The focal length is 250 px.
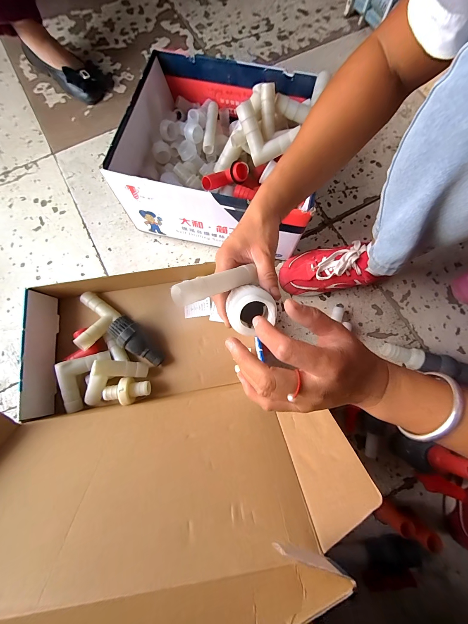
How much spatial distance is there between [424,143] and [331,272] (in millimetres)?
289

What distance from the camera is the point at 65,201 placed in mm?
603

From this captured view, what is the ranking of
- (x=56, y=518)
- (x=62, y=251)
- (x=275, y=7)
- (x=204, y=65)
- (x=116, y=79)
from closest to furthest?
(x=56, y=518) → (x=204, y=65) → (x=62, y=251) → (x=116, y=79) → (x=275, y=7)

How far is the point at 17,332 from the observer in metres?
0.519

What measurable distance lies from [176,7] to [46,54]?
42.7 centimetres

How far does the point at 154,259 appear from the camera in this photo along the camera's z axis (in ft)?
1.842

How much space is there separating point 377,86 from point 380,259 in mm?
187

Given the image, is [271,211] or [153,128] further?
[153,128]

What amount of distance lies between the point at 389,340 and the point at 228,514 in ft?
1.471

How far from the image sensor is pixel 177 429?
356mm

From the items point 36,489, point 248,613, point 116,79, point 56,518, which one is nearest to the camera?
point 248,613

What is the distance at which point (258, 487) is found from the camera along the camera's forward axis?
0.881 ft

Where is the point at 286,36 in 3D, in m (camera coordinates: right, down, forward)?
(0.153, -0.807, 0.739)

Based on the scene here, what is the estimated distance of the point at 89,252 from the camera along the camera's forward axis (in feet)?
1.861

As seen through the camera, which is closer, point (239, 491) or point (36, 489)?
point (239, 491)

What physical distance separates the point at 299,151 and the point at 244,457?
366mm

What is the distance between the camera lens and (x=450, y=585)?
0.431 meters

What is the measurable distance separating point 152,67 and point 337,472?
2.327 ft

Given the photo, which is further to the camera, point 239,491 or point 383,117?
point 383,117

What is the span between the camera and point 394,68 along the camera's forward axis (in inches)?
10.63

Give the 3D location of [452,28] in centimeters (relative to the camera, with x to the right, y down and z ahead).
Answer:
(16.3, -21.1, 18.8)

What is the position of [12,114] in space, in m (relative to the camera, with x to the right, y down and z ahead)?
(-0.591, -0.527, 0.675)

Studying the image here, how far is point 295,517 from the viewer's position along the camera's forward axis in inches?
9.45
